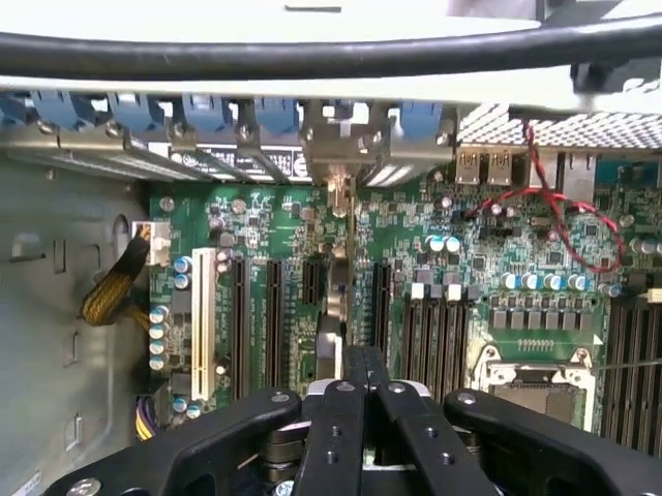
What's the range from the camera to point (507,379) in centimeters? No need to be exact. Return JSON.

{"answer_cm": 24}

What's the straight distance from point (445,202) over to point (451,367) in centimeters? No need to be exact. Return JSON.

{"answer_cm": 10}

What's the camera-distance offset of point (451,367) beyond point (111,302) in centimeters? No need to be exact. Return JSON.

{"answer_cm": 7}

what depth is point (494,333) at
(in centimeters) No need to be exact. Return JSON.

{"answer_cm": 24}

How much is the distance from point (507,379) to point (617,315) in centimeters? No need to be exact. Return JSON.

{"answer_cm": 8}

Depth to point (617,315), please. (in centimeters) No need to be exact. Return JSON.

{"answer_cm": 24}

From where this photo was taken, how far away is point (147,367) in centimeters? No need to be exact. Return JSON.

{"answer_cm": 25}

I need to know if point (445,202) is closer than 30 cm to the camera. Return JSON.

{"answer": true}

